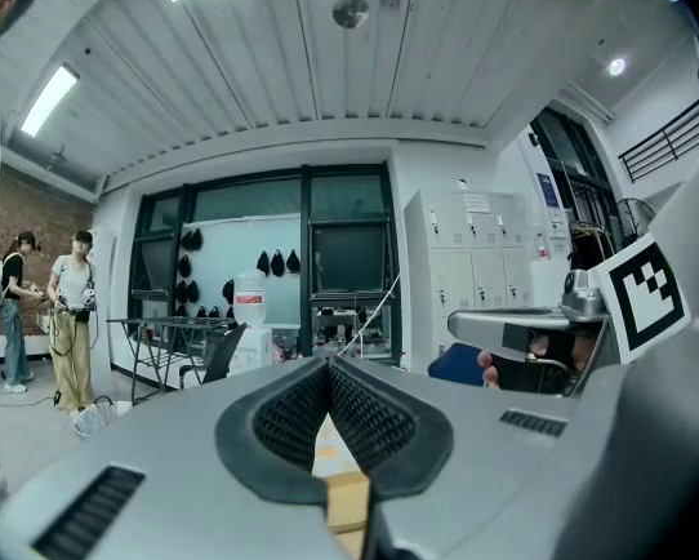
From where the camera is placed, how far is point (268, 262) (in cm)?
230.9

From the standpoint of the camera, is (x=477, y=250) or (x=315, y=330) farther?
(x=315, y=330)

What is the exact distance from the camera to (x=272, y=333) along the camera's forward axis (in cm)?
230.6

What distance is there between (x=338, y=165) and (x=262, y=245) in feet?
5.040

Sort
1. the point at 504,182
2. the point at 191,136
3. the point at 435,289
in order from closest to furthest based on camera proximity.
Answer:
the point at 435,289 < the point at 191,136 < the point at 504,182

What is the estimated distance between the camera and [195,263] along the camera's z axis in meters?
2.300

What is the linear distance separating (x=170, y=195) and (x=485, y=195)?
4492 millimetres

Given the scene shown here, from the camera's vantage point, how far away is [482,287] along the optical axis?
1.482 meters

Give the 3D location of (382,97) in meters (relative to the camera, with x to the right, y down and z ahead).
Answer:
(0.428, -2.055, 1.684)

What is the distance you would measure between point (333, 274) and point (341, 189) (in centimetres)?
120.6

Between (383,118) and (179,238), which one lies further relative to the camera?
(179,238)

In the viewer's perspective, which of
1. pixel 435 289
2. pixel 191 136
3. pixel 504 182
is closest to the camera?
pixel 435 289

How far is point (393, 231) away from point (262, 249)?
1696 mm

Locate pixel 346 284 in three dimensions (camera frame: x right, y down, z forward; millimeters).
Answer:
(-39, 58, 2470)

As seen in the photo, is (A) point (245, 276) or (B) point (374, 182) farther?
(B) point (374, 182)

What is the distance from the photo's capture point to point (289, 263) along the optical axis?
2308mm

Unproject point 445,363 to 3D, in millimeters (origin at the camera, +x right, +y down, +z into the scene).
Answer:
(694, 602, 1309)

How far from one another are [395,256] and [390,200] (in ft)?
2.469

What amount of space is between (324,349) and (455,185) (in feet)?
8.648

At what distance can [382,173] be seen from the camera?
2.518 metres

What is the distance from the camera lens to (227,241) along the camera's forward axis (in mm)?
2333

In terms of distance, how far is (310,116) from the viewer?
1.905 m

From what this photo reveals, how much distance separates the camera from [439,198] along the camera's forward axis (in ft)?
4.974
